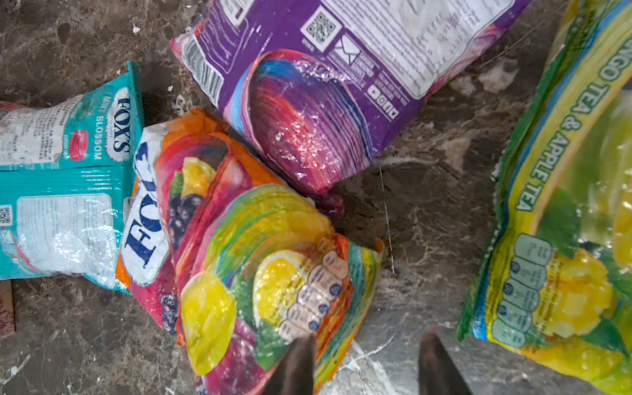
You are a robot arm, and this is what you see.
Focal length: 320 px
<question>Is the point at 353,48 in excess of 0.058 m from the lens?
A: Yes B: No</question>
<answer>A</answer>
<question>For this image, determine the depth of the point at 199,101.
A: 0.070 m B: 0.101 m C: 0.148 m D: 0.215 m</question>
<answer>D</answer>
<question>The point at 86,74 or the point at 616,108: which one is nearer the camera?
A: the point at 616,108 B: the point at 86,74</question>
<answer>A</answer>
